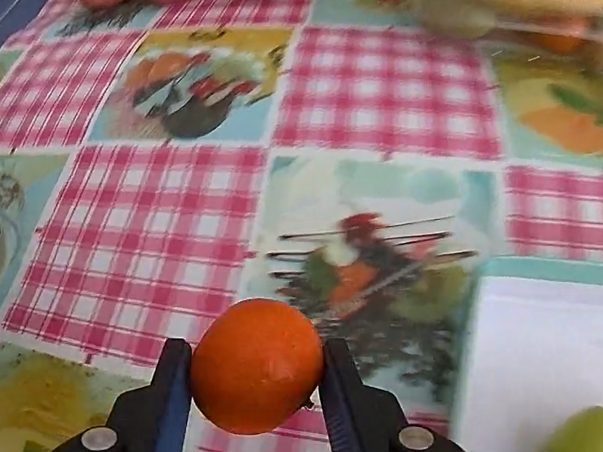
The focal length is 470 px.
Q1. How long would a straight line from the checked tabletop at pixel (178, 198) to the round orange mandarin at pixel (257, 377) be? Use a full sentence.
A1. A straight line from the checked tabletop at pixel (178, 198) to the round orange mandarin at pixel (257, 377) would be 15.2 centimetres long.

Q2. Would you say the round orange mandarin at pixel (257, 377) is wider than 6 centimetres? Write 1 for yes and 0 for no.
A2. 0

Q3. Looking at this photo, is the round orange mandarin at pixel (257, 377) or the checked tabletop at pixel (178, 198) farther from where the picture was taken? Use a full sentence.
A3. Between the round orange mandarin at pixel (257, 377) and the checked tabletop at pixel (178, 198), the one lying at greater depth is the checked tabletop.

